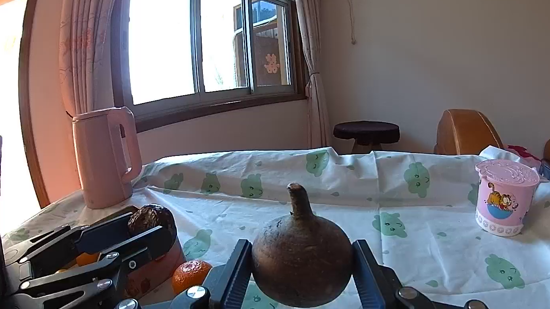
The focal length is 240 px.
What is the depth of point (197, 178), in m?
0.467
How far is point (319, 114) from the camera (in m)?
2.345
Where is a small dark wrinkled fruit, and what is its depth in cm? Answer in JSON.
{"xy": [302, 255], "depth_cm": 9.5}
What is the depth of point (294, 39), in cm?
211.9
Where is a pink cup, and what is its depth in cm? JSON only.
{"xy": [507, 183], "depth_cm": 22.1}
